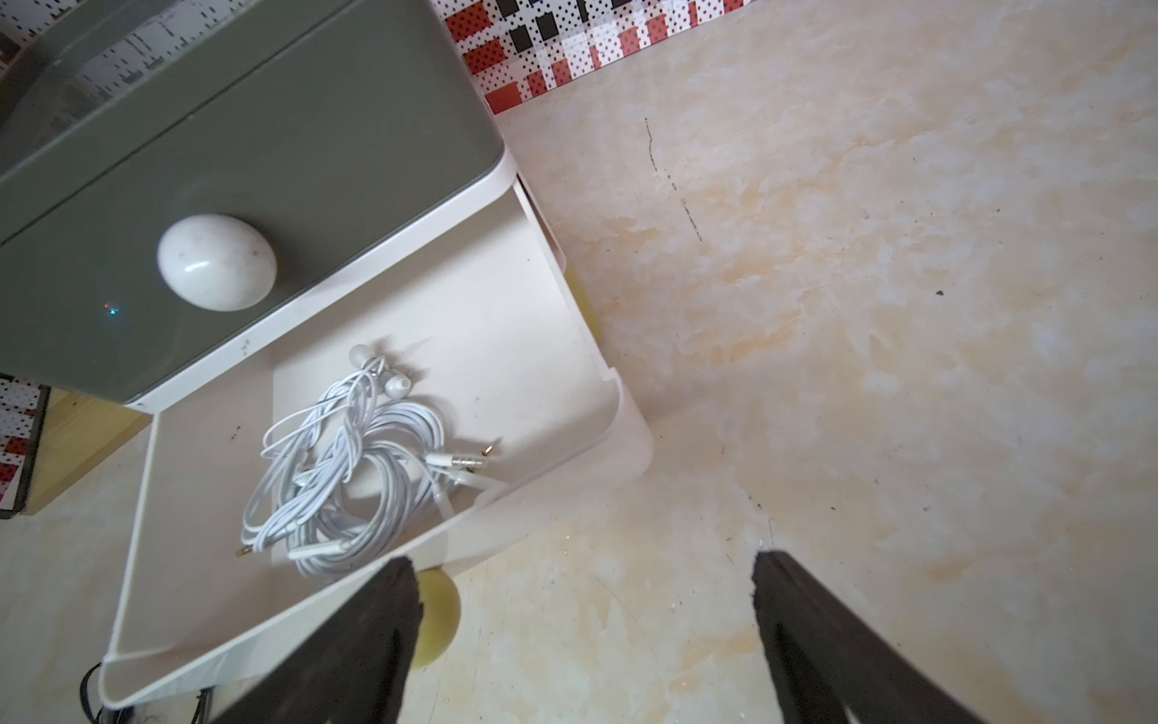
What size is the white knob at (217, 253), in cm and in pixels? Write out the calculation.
Real size ≈ 3.0 cm
Endpoints: (217, 214), (217, 311)
Size in the image = 311 - 214 = 97 px
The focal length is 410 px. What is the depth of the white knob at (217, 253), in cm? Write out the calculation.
Distance = focal length × real size / size in the image = 410 × 3.0 / 97 = 12.7 cm
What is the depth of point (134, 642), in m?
0.146
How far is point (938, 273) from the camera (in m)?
0.235
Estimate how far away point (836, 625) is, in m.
0.073
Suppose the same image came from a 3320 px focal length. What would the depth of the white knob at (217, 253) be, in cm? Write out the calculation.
Distance = focal length × real size / size in the image = 3320 × 3.0 / 97 = 102.7 cm
